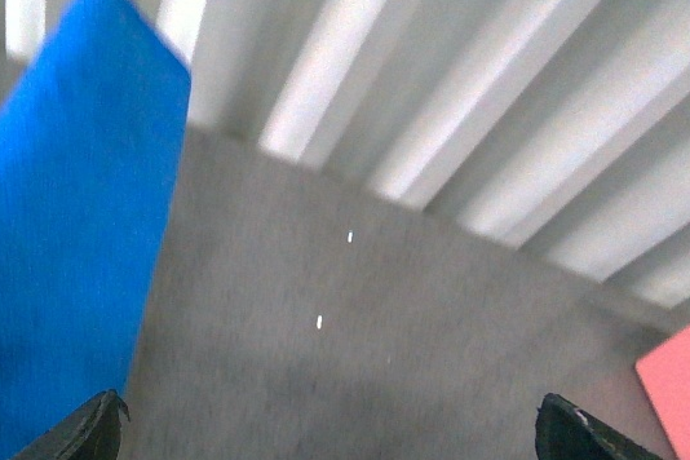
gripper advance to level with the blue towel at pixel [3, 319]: 0.102 metres
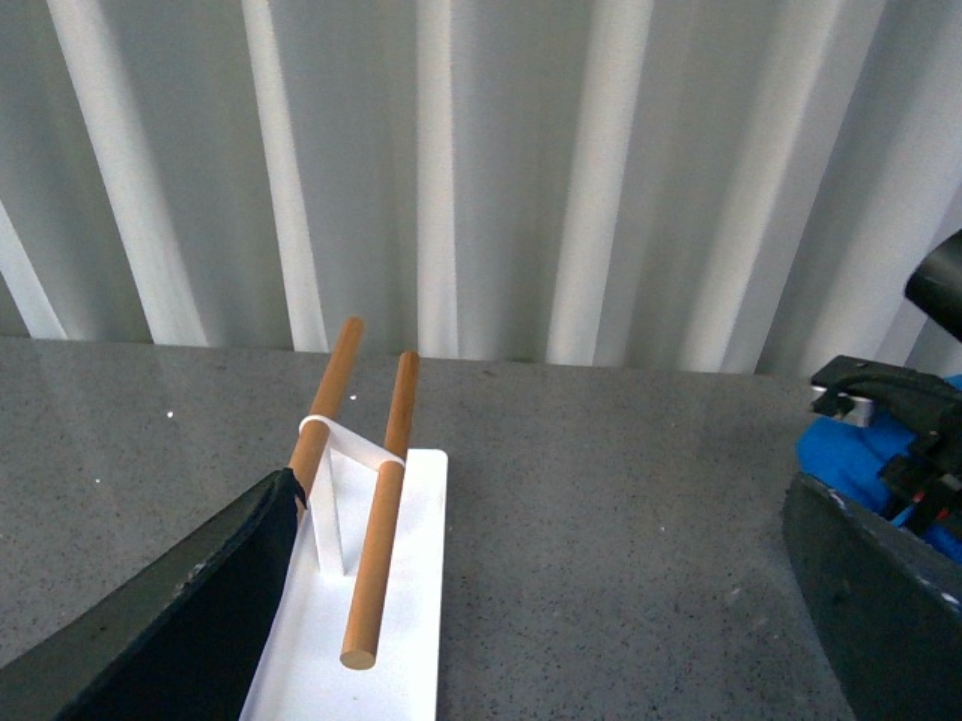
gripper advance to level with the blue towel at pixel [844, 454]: 0.237 metres
